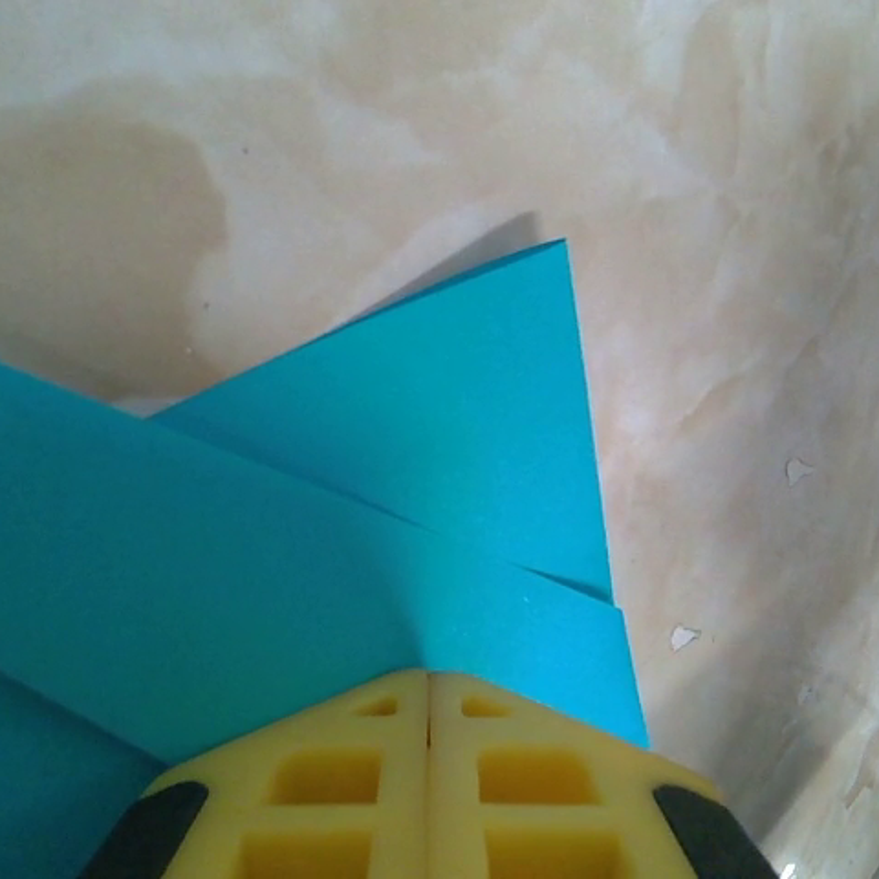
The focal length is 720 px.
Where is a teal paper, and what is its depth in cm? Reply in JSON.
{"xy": [167, 585], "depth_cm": 6.4}
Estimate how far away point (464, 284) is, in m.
0.084
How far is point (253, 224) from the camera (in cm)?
6.8
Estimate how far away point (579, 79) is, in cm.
9.4
